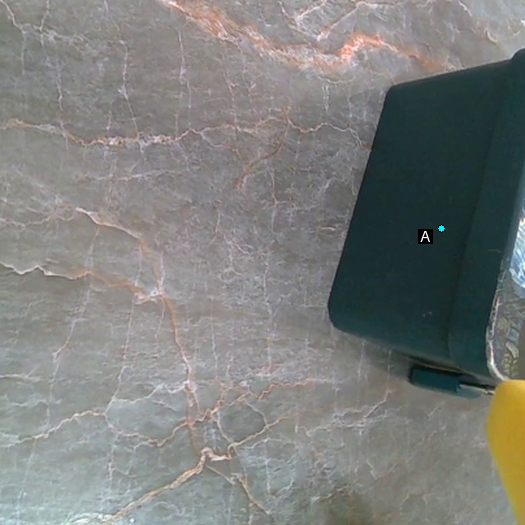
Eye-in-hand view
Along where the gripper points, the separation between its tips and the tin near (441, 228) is 10.3 centimetres.
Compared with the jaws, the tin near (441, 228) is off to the right.
